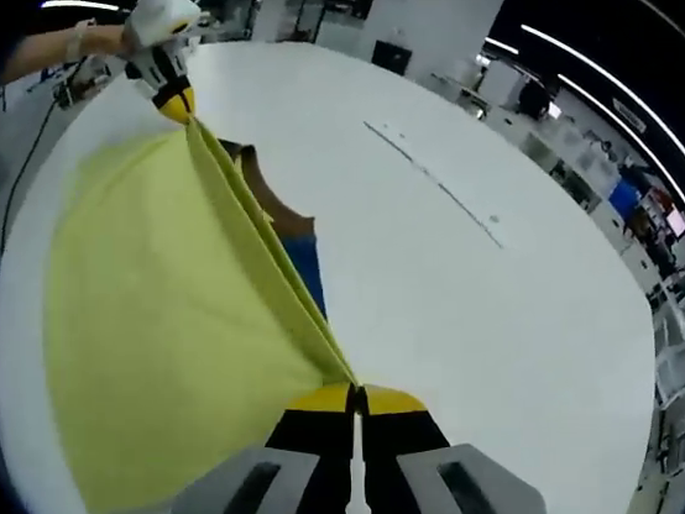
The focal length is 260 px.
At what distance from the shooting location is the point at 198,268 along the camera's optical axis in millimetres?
153

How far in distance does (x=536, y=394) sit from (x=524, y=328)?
64mm

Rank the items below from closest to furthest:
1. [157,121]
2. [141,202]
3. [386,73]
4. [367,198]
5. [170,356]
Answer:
[170,356], [141,202], [367,198], [157,121], [386,73]

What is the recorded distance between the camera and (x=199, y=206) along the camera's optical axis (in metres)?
0.19

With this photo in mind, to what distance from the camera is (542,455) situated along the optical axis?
109mm

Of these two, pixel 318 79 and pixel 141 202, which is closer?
pixel 141 202

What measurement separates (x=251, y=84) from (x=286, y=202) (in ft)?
1.42

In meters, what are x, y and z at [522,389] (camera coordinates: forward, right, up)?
(0.147, 0.137, -0.101)

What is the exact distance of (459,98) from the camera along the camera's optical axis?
2.19m

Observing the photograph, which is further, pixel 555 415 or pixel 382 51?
pixel 382 51

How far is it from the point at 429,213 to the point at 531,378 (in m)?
0.19

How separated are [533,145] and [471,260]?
2339mm

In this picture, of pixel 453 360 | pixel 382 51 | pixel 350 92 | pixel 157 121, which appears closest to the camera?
pixel 453 360

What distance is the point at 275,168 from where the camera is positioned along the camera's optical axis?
25.3 cm

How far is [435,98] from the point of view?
78.8cm

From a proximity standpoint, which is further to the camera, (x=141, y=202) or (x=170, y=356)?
(x=141, y=202)

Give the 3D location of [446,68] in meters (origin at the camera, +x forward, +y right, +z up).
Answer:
(1.895, 0.964, 1.839)

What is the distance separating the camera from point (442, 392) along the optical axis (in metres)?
0.14

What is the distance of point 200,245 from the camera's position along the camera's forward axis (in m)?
0.17

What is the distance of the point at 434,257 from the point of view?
0.716ft

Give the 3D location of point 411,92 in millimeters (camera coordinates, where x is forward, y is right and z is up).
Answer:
(727, 218, 554)

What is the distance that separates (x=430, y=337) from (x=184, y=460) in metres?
0.17

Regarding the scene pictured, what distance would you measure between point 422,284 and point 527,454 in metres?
0.16
